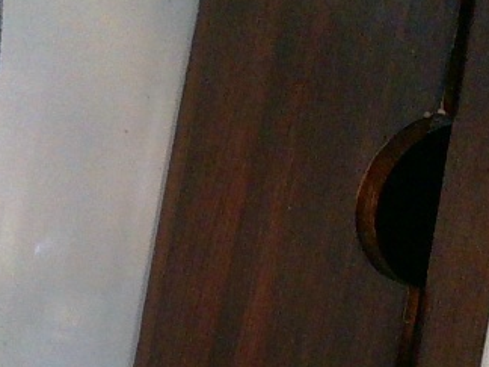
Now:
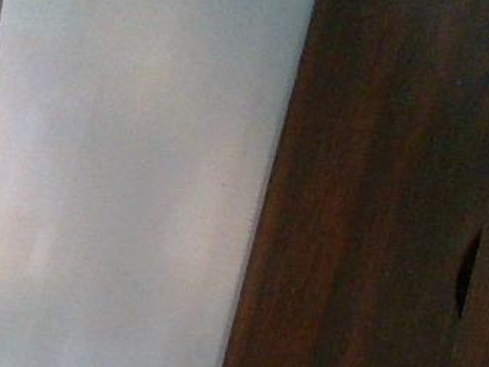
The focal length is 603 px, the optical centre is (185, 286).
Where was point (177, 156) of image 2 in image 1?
[68, 101]
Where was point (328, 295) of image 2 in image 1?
[234, 239]
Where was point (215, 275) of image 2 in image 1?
[124, 230]
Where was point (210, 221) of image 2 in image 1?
[114, 171]
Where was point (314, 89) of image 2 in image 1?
[215, 20]
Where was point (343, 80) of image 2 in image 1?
[242, 6]
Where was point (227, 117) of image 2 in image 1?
[123, 56]
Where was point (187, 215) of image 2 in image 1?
[87, 166]
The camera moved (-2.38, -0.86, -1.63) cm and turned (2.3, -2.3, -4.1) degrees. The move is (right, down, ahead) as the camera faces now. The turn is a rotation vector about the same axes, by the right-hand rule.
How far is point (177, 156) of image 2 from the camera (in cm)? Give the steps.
Same point in image 1: (68, 101)
Lens distortion: small
With the camera's turn undone = (68, 101) rotated by (-2.3, 2.3, 4.1) degrees = (107, 121)
Parallax in x = 107 − 177 = -70 px
Pixels from centre = 107 − 185 = -78 px
Depth = (focal length × move right − pixels from centre × move ahead) ÷ parallax = (603 × (-2.38) − (-78) × (-1.63)) ÷ (-70) = (-1435.14 − 127.14) ÷ (-70) = -1562.28 ÷ (-70) = 22.3 cm
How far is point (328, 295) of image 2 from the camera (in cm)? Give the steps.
Same point in image 1: (234, 239)
Lens distortion: small
With the camera's turn undone = (234, 239) rotated by (-2.3, 2.3, 4.1) degrees = (261, 268)
Parallax in x = 261 − 328 = -67 px
Pixels from centre = 261 − 185 = 76 px
Depth = (focal length × move right − pixels from centre × move ahead) ÷ parallax = (603 × (-2.38) − 76 × (-1.63)) ÷ (-67) = (-1435.14 − (-123.88)) ÷ (-67) = -1311.26 ÷ (-67) = 19.6 cm
